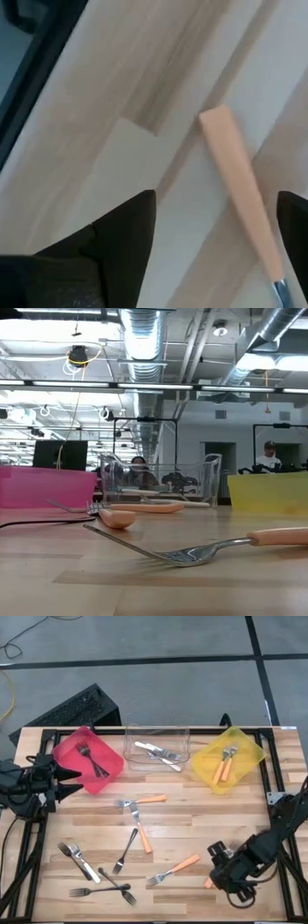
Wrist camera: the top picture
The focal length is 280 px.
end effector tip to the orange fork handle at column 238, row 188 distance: 0.062m
